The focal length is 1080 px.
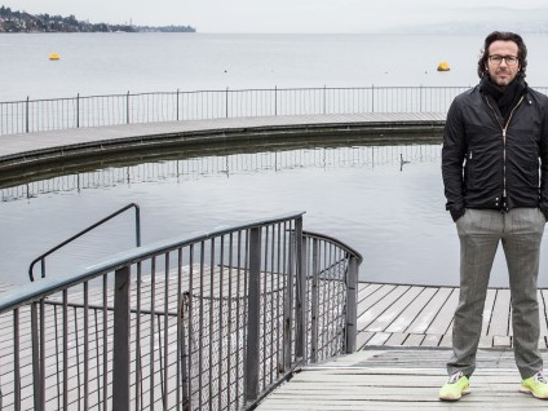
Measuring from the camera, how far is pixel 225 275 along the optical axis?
564 inches

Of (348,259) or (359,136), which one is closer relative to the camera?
(348,259)

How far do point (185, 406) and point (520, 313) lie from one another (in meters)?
1.93

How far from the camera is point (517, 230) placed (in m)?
5.54

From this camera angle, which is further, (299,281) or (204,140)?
(204,140)

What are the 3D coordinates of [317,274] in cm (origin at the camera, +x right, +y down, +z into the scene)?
(29, 46, 723)

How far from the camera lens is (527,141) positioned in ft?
18.0

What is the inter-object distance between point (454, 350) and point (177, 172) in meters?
22.2

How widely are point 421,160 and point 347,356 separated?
2360 cm

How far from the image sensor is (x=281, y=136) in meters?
32.8

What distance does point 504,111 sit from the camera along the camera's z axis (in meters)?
5.50

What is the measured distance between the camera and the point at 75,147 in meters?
27.7

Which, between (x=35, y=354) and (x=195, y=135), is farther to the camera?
(x=195, y=135)

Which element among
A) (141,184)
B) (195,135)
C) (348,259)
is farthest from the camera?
(195,135)

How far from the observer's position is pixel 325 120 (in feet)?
113

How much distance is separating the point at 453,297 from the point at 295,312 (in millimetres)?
6832

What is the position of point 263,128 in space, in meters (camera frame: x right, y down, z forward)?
(-0.33, -2.33, 32.61)

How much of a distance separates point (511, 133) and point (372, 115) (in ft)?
103

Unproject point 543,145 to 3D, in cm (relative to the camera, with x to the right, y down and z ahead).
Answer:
(137, -31, 555)

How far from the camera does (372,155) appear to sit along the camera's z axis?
31.6 m

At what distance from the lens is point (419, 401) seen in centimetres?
549

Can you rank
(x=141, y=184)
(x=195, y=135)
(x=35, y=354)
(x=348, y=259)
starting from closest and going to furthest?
(x=35, y=354) → (x=348, y=259) → (x=141, y=184) → (x=195, y=135)

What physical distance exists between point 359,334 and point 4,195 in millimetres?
13886
